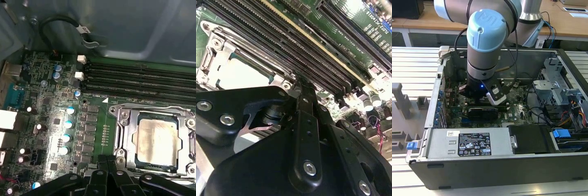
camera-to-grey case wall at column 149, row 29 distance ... 147 millimetres
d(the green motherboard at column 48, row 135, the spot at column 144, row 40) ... 139 millimetres
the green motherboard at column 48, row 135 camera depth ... 171 millimetres
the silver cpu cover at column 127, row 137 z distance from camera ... 165 millimetres
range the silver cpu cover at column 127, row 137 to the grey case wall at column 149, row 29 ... 105 millimetres
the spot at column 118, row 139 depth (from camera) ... 166 millimetres
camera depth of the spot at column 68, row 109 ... 170 millimetres
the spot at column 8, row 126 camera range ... 145 millimetres
